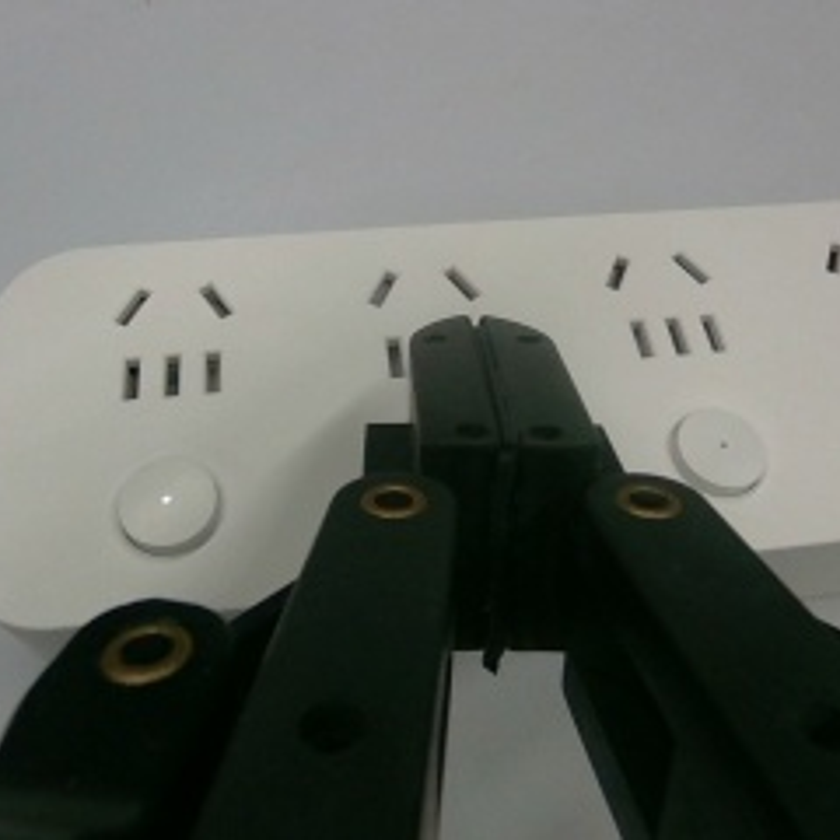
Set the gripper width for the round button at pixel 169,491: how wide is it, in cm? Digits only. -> 1.5
